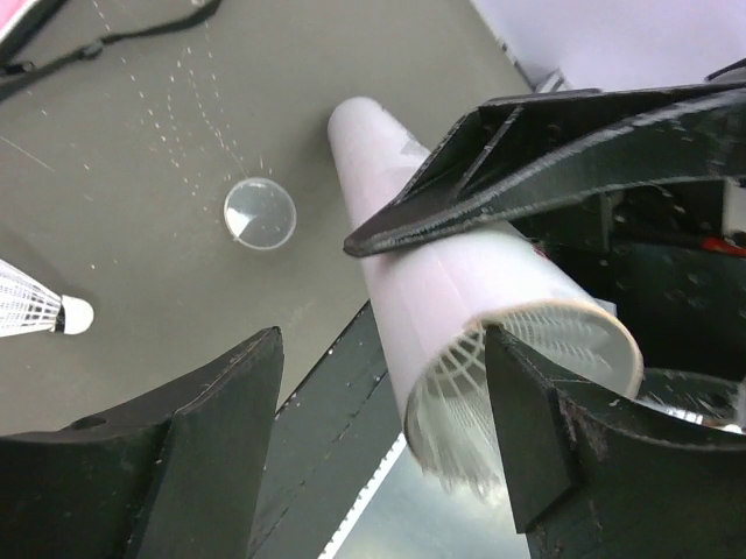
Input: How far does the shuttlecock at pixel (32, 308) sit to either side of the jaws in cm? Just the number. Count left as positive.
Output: +23.1
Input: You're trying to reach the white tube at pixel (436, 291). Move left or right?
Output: right
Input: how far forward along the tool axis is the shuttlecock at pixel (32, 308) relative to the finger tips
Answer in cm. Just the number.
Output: 9.3
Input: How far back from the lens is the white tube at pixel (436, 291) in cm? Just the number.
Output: 12.7
